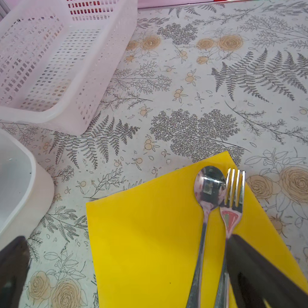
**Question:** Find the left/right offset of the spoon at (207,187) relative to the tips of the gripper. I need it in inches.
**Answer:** 3.6 in to the right

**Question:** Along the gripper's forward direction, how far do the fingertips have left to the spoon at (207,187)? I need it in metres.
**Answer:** approx. 0.115 m

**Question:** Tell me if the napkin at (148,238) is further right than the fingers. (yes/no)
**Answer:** yes

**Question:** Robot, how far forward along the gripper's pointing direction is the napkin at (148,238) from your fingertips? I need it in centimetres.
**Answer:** approx. 9.6 cm

